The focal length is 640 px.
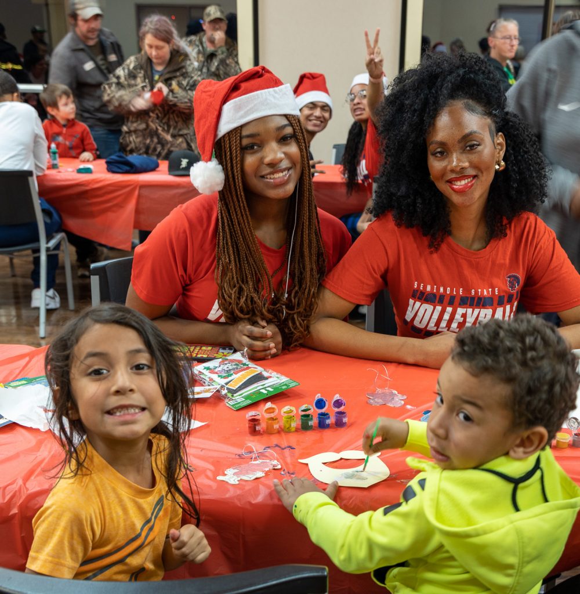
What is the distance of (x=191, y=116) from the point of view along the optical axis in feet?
17.5

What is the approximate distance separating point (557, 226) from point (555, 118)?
0.36 m

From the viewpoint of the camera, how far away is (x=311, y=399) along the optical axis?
5.15ft

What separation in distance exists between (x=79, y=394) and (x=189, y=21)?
790cm

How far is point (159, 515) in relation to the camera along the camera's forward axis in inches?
48.9

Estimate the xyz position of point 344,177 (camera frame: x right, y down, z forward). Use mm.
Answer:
(380, -840, 4508)

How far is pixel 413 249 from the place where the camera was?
1.88m

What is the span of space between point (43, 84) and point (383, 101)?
637 cm

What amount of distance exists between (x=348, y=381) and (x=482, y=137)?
754 millimetres

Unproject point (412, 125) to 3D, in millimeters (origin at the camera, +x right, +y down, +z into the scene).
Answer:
(345, -483, 1806)

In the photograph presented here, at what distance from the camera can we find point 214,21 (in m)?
6.03

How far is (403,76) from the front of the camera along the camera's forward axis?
1.91 meters

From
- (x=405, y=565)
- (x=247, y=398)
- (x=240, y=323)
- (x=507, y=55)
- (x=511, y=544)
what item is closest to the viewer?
(x=511, y=544)

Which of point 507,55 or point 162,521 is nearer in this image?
point 162,521

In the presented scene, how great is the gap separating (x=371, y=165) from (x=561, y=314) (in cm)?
232

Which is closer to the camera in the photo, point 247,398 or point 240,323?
point 247,398

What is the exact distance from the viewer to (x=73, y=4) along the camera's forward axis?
18.7 feet

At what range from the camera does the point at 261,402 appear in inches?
61.5

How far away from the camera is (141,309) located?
6.19 feet

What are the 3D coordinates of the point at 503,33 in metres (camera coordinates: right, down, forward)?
(1.99, -2.46, 6.00)

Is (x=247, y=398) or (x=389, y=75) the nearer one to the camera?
(x=247, y=398)

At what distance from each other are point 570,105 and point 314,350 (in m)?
1.17

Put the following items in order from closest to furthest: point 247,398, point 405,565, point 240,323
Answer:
point 405,565
point 247,398
point 240,323
